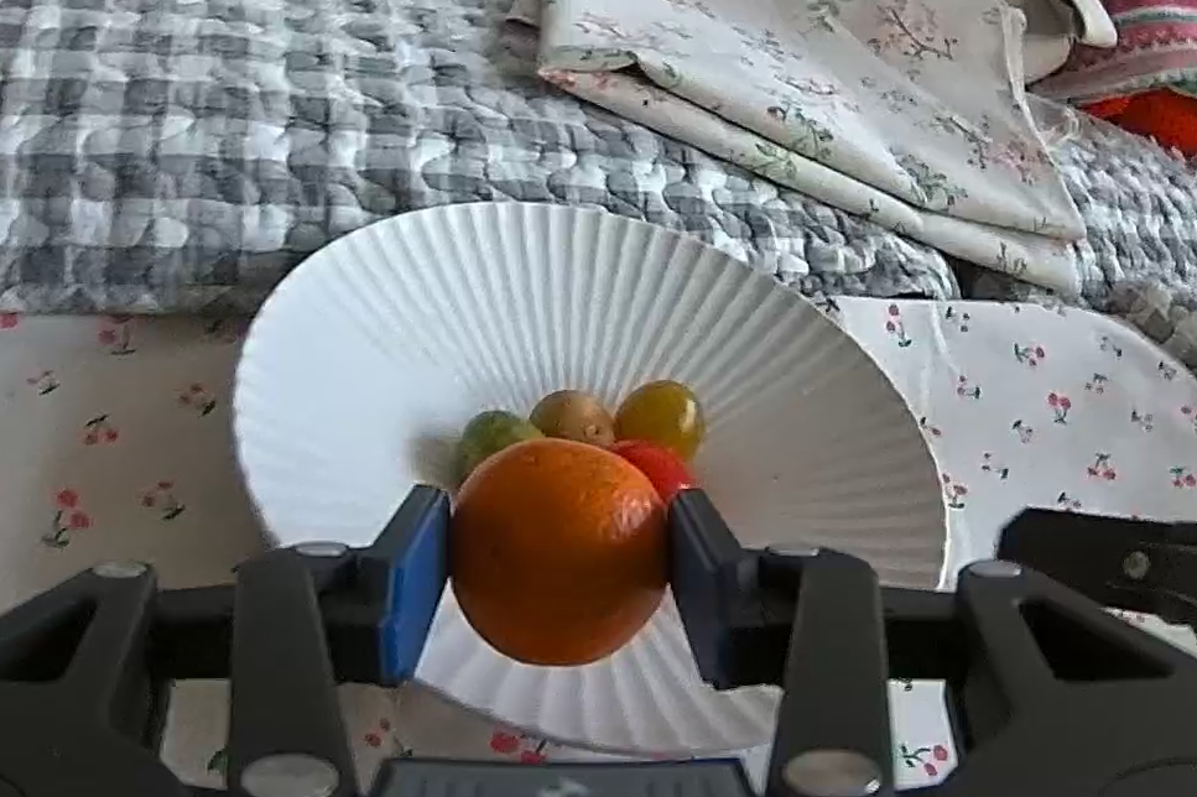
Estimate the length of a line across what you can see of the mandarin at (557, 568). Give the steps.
True size ≈ 3.7 cm
Endpoints: (557, 438), (557, 665)
Size in the image = 665 − 438 = 227 px
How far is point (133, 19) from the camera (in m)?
0.342
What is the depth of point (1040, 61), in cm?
55.2
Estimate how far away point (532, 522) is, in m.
0.137
